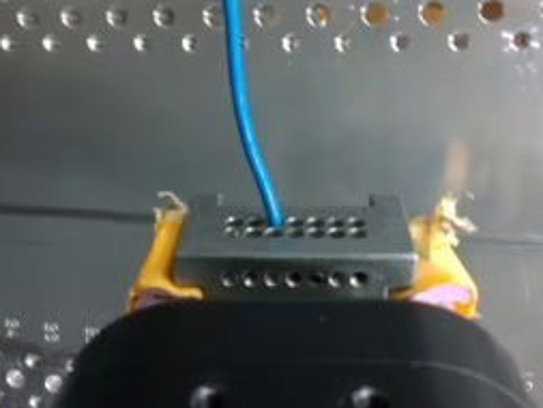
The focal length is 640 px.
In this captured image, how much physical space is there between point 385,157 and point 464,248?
4.4 cm

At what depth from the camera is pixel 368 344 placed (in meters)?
0.080

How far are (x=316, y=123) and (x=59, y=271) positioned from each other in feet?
0.433

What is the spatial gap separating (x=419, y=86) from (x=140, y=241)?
0.425 ft

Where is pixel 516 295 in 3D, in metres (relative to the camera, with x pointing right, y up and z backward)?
(0.090, -0.033, -0.234)

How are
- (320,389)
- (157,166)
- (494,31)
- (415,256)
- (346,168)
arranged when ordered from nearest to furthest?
(320,389), (415,256), (494,31), (346,168), (157,166)

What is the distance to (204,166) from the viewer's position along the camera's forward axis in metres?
0.256

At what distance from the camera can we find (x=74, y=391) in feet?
0.255

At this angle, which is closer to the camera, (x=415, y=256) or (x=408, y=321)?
(x=408, y=321)

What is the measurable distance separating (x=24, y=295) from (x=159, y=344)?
232 mm

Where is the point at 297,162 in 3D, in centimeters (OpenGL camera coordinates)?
(1.0, 1.6, -24.6)

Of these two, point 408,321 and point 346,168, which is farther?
point 346,168

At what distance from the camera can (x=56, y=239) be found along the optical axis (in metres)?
0.281

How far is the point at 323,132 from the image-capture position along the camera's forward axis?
0.791 feet

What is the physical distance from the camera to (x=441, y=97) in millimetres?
227

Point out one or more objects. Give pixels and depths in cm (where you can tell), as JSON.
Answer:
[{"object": "blue cable", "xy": [241, 93]}, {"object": "dark grey connector", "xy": [288, 243], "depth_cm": 11.8}]

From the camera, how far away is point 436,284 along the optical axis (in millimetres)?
116

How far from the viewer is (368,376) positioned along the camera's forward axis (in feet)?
0.247
